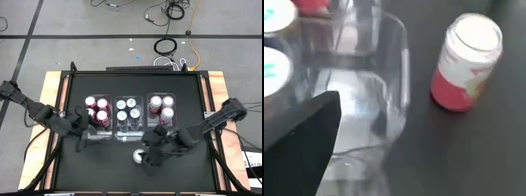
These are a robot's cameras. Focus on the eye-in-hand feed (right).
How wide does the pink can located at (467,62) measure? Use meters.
0.061 meters
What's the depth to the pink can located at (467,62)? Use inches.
12.6 inches
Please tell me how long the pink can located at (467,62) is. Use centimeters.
13.1 centimeters
